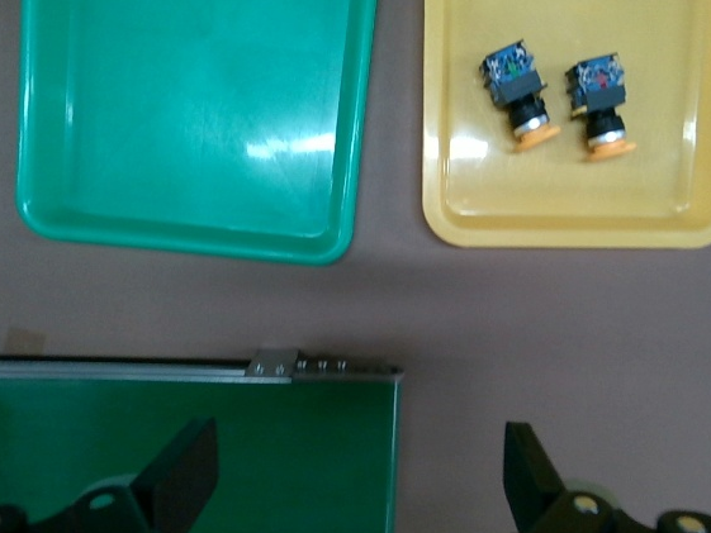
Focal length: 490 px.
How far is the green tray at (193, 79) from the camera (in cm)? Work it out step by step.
True size ~ 25.0 cm
Edge pixels: (21, 99), (364, 107)
Size in pixels = sqrt((364 - 21)**2 + (107 - 99)**2) = 343 px
Depth = focal length * true size / size in pixels = 490 * 25.0 / 343 = 35.7 cm
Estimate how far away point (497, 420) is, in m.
0.44
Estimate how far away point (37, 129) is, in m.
0.36
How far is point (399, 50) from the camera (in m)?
0.40
